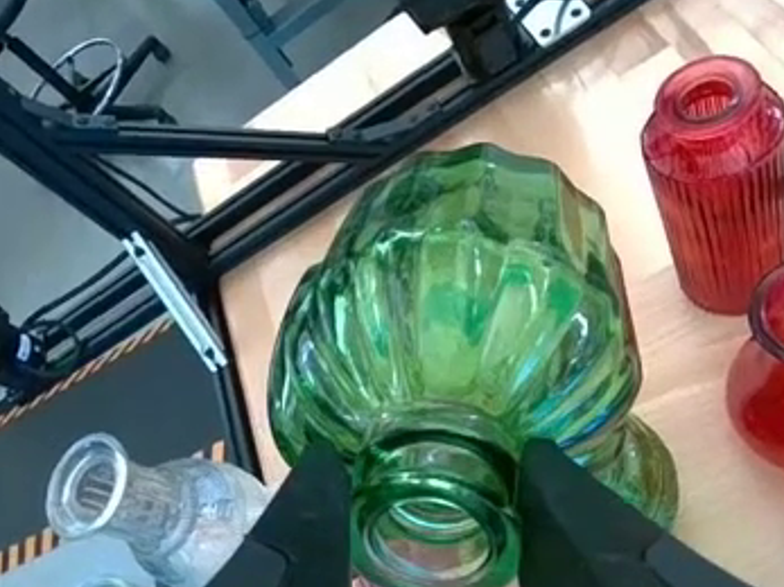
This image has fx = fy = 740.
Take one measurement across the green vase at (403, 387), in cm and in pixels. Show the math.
True span ~ 6.2 cm
Opposite edges: (271, 423), (631, 326)
Apparent span = sqrt((631 - 271)**2 + (423 - 326)**2) = 373 px
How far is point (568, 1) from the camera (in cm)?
65.2
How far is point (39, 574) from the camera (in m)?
1.810
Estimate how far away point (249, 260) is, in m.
0.768
